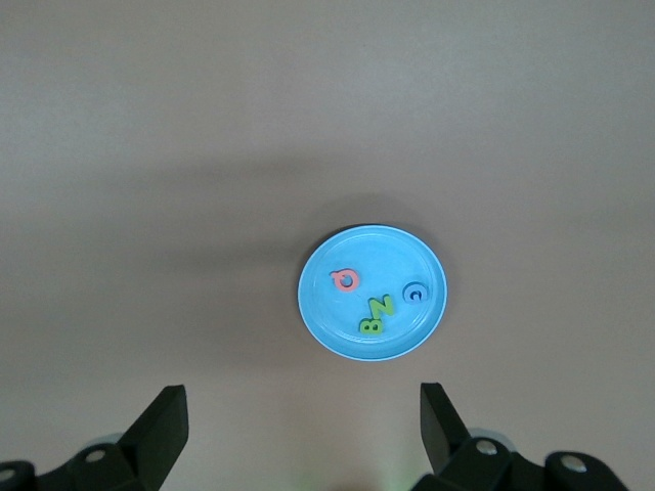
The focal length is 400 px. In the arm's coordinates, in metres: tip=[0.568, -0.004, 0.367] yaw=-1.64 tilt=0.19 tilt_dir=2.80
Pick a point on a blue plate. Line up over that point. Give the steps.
Blue plate: at (373, 256)
Going straight down, the gripper lands at: (332, 209)
Gap right in the image ≈ 0.054 m
Gap up in the image ≈ -0.063 m
Image right, in the arm's axes = (cos(yaw), sin(yaw)) = (cos(-1.64), sin(-1.64)) = (-0.069, -0.998)
Image up, in the arm's axes = (-sin(yaw), cos(yaw)) = (0.998, -0.069)
Move = gap right × image right + gap up × image up = 0.054 × (-0.069, -0.998) + (-0.063) × (0.998, -0.069) = (-0.067, -0.050) m
New position = tip + move = (0.568, -0.004) + (-0.067, -0.050) = (0.501, -0.054) m
Length of the move = √((-0.067)² + (-0.050)²) = 0.084 m
Already lined up (within 0.02 m)? 0.084 ≥ 0.02, so no
